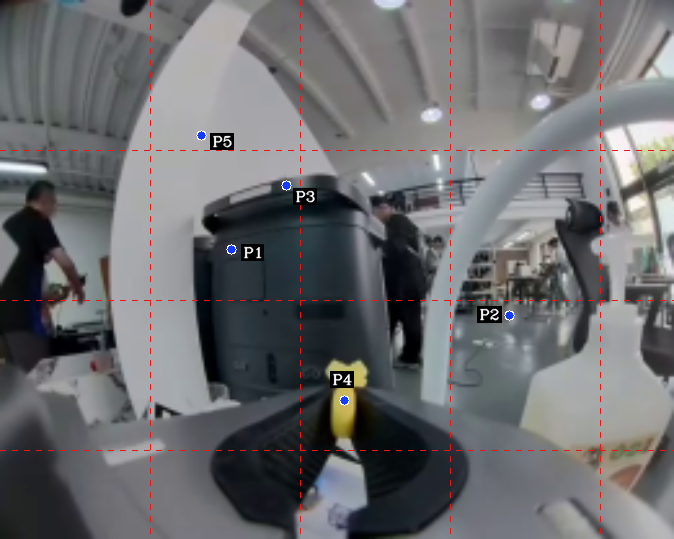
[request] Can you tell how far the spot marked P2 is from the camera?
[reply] 2.977 metres.
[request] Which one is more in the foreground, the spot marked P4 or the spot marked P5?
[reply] The spot marked P4.
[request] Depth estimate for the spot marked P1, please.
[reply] 0.550 metres.
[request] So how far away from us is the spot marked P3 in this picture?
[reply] 0.444 metres.
